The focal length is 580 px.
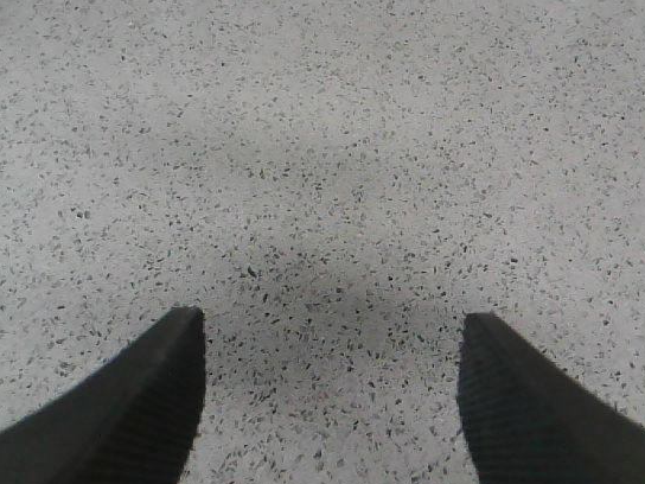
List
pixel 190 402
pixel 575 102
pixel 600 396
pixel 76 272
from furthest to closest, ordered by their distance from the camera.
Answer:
1. pixel 575 102
2. pixel 76 272
3. pixel 600 396
4. pixel 190 402

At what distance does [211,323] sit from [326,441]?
0.07 metres

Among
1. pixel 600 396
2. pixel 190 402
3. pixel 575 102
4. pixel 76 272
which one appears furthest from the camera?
pixel 575 102

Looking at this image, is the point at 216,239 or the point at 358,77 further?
the point at 358,77

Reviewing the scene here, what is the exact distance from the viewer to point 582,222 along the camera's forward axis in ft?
0.89

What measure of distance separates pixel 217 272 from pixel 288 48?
0.13 meters

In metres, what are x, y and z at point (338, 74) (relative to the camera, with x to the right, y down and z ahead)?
(0.008, -0.089, 0.306)

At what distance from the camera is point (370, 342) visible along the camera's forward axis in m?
0.25

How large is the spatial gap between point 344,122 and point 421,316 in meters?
0.11

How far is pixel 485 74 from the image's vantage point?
306 millimetres

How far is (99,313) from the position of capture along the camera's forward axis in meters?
0.26

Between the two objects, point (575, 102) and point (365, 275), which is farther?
point (575, 102)

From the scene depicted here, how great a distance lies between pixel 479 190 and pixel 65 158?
7.92 inches

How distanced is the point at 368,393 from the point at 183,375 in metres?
0.15

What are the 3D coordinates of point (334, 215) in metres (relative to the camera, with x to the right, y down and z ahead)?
(0.006, -0.013, 0.274)

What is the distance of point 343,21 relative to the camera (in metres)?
0.32

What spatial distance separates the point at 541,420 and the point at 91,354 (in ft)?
0.70

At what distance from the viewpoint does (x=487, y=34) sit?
316 mm

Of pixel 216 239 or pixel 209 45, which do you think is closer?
pixel 216 239

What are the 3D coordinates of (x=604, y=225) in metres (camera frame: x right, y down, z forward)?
(0.131, -0.008, 0.272)

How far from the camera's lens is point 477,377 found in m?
0.10

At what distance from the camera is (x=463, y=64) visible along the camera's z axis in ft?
1.01

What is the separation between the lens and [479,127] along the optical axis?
11.54 inches
